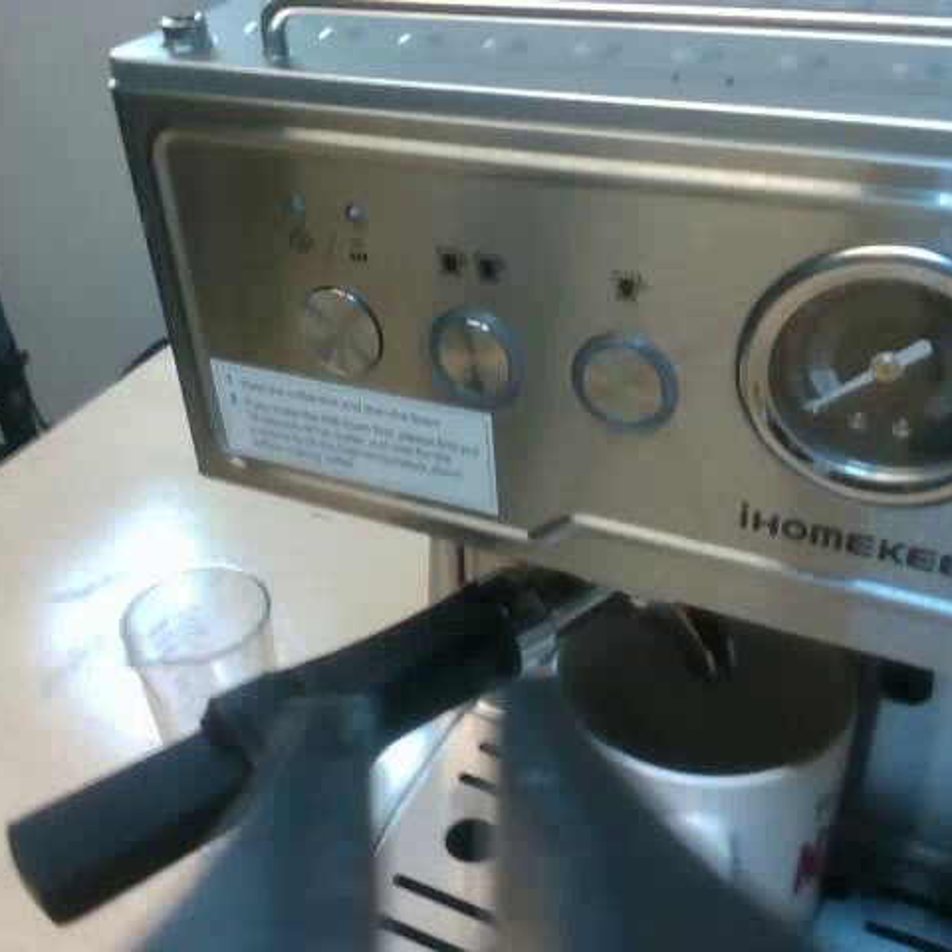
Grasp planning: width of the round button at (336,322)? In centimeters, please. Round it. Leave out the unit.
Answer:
2
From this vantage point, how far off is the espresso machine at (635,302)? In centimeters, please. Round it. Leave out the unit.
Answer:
21
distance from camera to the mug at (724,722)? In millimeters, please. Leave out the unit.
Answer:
319
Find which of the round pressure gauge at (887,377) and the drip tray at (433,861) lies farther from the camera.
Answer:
drip tray
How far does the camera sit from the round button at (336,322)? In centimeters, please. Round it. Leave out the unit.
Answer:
25
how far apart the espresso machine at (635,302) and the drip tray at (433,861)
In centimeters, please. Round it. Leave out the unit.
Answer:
25
